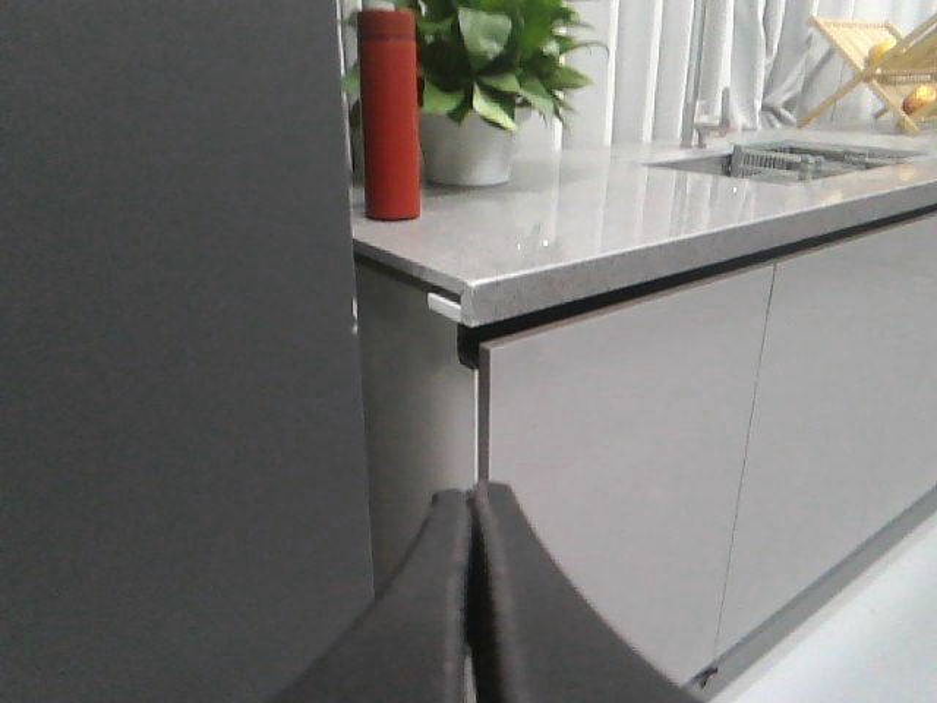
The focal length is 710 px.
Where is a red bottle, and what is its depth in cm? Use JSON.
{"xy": [388, 113], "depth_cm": 81.0}
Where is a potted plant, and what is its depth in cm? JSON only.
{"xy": [476, 82], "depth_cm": 97.7}
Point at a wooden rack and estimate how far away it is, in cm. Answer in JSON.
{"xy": [885, 66], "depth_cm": 184.3}
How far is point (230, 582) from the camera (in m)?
0.479
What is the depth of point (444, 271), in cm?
66.5
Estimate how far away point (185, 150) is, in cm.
39.6
